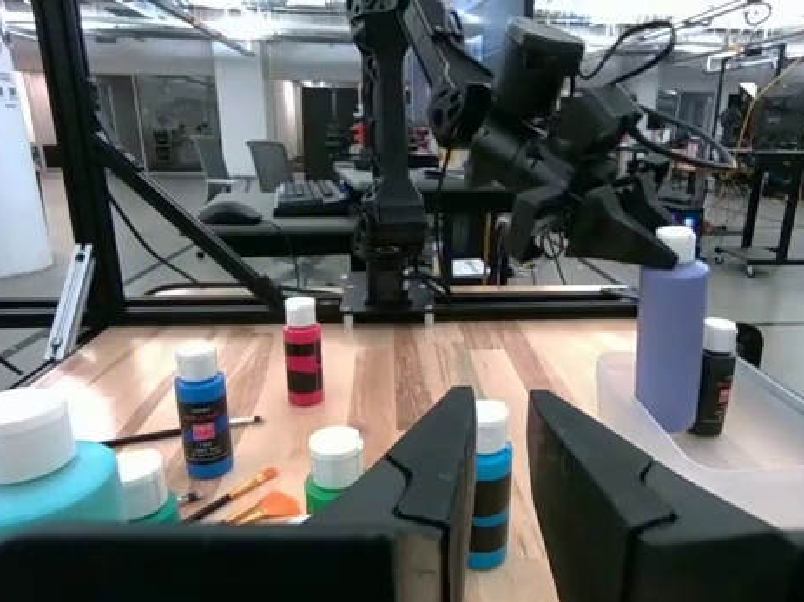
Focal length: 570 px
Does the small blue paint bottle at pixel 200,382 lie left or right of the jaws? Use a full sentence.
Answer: From the hand's current position, the small blue paint bottle at pixel 200,382 is to the left.
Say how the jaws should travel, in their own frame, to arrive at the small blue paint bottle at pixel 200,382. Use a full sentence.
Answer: The fingertips will meet the small blue paint bottle at pixel 200,382 after a gripper-frame move of 18.9 cm left, 13.1 cm down and 26.4 cm forward.
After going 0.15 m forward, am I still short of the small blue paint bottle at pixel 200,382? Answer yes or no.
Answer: yes
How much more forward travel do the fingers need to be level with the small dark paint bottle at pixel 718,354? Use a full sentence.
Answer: Looking down the gripper's axis, the fingertips are behind the small dark paint bottle at pixel 718,354 by 33.3 cm.
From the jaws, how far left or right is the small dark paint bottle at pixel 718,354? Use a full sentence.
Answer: With respect to the gripper tips, the lateral displacement of the small dark paint bottle at pixel 718,354 is 21.4 cm right.
